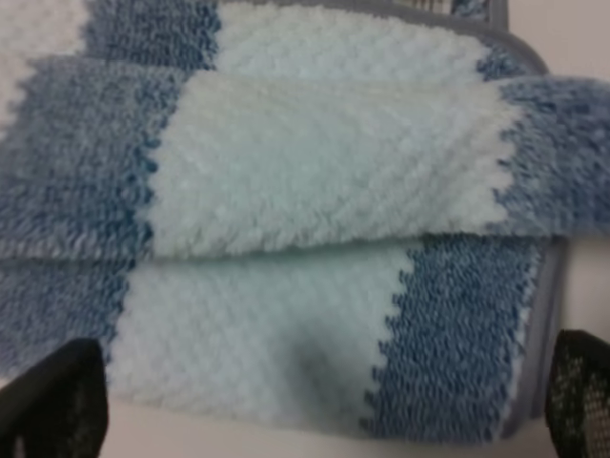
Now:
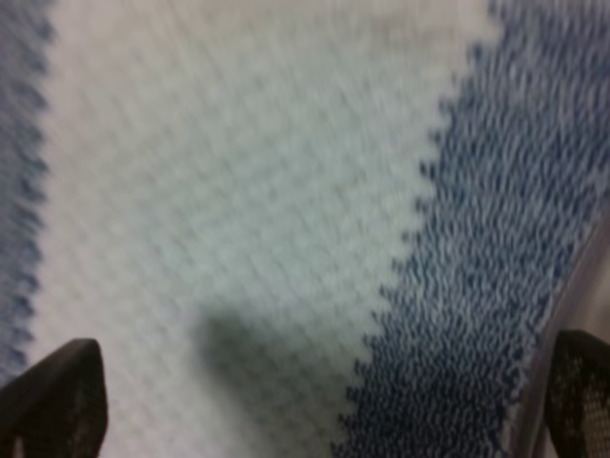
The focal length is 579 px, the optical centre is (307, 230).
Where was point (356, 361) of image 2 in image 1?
[400, 268]
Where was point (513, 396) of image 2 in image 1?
[525, 301]
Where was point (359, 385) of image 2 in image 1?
[402, 289]
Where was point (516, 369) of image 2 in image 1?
[527, 278]
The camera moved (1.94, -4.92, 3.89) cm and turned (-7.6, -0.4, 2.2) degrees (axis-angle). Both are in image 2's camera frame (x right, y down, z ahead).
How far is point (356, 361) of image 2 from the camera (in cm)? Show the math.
In image 1: (400, 268)
Lens distortion: small
With the camera's turn undone = (400, 268) rotated by (7.6, 0.4, -2.2) degrees = (404, 187)
Parallax in y = 187 - 361 = -174 px
Pixels from centre = 187 - 230 = -43 px
Depth = (focal length * move down - pixels from centre * move ahead) / parallax = (579 * (-4.92) - (-43) * 3.89) / (-174) = (-2848.68 - (-167.27)) / (-174) = -2681.41 / (-174) = 15.4 cm
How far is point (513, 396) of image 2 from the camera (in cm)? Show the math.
In image 1: (525, 301)
Lens distortion: small
With the camera's turn undone = (525, 301) rotated by (7.6, 0.4, -2.2) degrees = (529, 216)
Parallax in y = 216 - 396 = -180 px
Pixels from centre = 216 - 230 = -14 px
Depth = (focal length * move down - pixels from centre * move ahead) / parallax = (579 * (-4.92) - (-14) * 3.89) / (-180) = (-2848.68 - (-54.46)) / (-180) = -2794.22 / (-180) = 15.5 cm
